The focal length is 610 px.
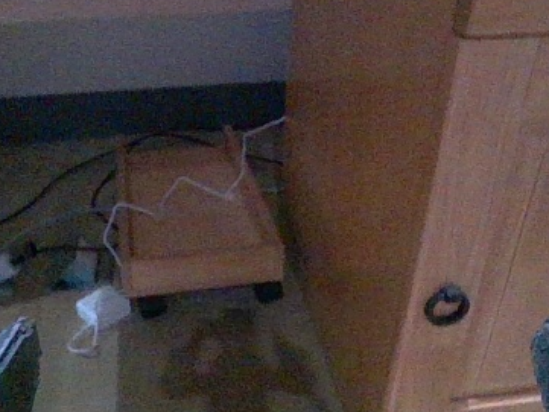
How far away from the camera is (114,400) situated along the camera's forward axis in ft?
2.635

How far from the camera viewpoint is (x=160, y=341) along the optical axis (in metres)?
0.904

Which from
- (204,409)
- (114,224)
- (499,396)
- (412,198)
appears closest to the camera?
(412,198)

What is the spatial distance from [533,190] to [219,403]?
49.4 centimetres

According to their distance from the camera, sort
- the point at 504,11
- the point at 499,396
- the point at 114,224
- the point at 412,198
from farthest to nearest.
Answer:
the point at 114,224 → the point at 499,396 → the point at 412,198 → the point at 504,11

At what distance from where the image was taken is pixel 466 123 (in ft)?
1.506

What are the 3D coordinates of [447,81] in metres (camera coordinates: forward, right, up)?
(0.444, 0.124, 0.090)

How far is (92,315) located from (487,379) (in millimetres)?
581

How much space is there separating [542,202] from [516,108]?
3.85 inches

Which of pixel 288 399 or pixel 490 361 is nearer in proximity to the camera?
pixel 490 361

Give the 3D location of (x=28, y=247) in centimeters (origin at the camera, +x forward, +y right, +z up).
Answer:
(107.5, -44.9, -7.5)

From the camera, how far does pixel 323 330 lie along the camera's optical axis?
2.637 ft

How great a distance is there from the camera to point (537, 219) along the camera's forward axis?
524mm

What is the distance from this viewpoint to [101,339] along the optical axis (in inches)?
35.44

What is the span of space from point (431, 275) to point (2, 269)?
2.547ft

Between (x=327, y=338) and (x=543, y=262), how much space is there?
1.040ft

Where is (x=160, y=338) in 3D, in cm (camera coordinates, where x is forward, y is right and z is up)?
(90.7, -17.3, -20.0)

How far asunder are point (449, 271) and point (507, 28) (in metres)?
0.214

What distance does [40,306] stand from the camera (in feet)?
3.175

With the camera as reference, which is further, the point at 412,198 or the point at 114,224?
the point at 114,224

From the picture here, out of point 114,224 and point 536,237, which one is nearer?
point 536,237

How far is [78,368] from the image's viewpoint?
85.2 cm

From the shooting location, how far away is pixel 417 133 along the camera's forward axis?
50.0cm
